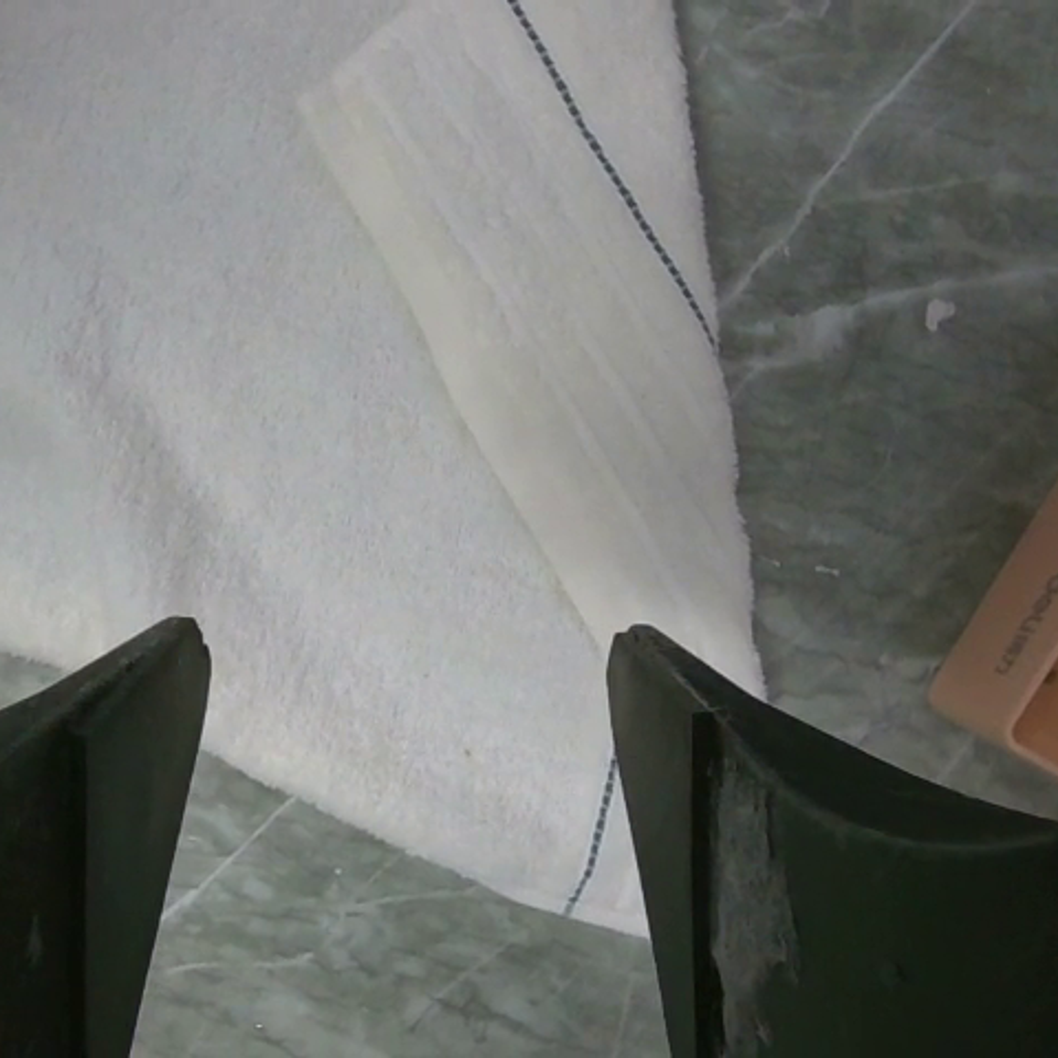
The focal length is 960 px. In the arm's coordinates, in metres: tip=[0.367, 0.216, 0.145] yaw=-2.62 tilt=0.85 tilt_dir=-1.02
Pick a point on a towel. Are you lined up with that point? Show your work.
Towel: pixel (7, 358)
Spot straight below the gripper: (439, 578)
Offset right in the image: about -0.129 m
Offset up in the image: about 0.066 m
Image right, in the arm's axes = (cos(yaw), sin(yaw)) = (cos(-2.62), sin(-2.62)) = (-0.867, -0.498)
Image up, in the arm's axes = (-sin(yaw), cos(yaw)) = (0.498, -0.867)
Move = offset right * image right + offset up * image up = -0.129 * (-0.867, -0.498) + 0.066 * (0.498, -0.867) = (0.145, 0.007) m
Goal = tip + move = (0.367, 0.216) + (0.145, 0.007) = (0.512, 0.223) m
Distance to move = sqrt(0.145^2 + 0.007^2) = 0.145 m
Lined up (within 0.02 m)? 0.145 >= 0.02, so no
